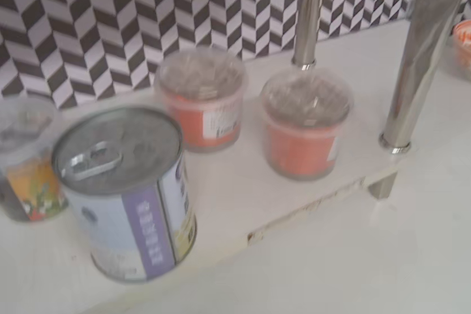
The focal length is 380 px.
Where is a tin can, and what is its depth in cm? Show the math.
Location: (119, 160)
Endpoints: (102, 112), (166, 271)
Apparent span = √((166 − 102)² + (271 − 112)²) = 171 px
Real span ≈ 10.9 cm
Distance from the camera = focal length × real span / apparent span = 380 × 10.9 / 171 = 24.2 cm
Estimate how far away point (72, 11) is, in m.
0.455
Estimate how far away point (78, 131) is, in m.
0.241
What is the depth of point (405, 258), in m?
0.353
